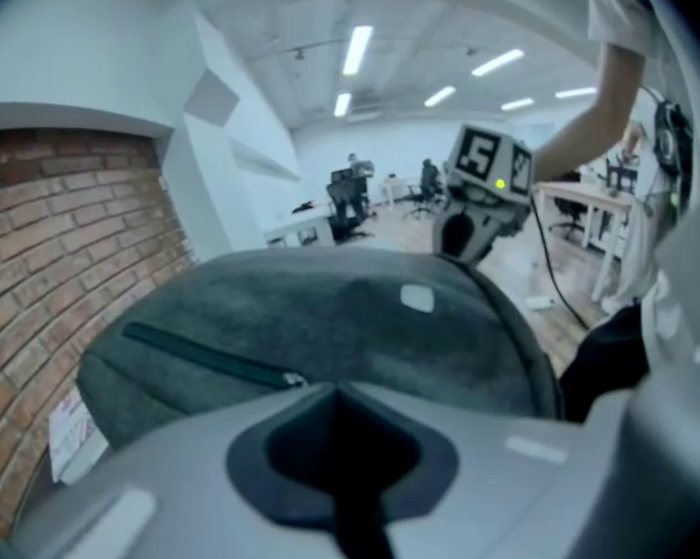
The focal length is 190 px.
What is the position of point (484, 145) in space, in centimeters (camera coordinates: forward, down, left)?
(16.8, -14.5, -14.8)

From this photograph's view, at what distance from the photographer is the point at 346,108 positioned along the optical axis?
3.759m

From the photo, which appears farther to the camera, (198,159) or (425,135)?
(425,135)

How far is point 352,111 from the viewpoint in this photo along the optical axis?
392.2 centimetres

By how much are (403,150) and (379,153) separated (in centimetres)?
60.7

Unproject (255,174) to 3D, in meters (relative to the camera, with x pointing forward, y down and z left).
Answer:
(1.767, -1.121, 0.968)

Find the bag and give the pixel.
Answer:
(343, 318)

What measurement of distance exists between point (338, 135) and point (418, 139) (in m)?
2.020

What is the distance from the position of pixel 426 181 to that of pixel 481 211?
4.049 m

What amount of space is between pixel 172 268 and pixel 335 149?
4789 millimetres

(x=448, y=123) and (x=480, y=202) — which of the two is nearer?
(x=480, y=202)

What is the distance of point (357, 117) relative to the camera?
3.985 meters

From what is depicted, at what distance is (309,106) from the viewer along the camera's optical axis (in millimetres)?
3498

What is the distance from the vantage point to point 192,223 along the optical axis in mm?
702

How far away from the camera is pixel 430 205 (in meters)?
3.844

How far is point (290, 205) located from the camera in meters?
2.936

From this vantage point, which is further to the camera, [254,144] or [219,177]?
[254,144]

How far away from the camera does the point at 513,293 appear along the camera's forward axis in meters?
1.250
